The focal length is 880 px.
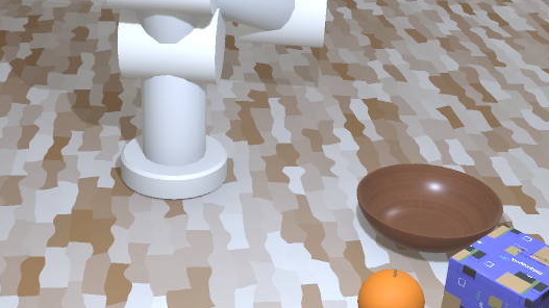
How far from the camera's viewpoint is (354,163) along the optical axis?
3.986 feet

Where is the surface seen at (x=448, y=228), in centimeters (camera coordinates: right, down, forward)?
(21.3, 9.1, 106.9)

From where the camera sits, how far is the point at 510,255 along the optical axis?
68.2cm

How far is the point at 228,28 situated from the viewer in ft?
5.495

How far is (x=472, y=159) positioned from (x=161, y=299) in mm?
531

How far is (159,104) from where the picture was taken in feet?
3.522

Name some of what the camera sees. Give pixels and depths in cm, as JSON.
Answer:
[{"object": "bowl", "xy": [428, 206], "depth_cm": 110.7}]

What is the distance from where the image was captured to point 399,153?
125.0 centimetres

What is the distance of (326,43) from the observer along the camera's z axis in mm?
1633

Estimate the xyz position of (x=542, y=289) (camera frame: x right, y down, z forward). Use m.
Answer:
(0.197, 0.100, 0.643)

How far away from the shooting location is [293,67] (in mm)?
1519

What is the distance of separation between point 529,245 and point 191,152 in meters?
0.522

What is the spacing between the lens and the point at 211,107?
53.33 inches
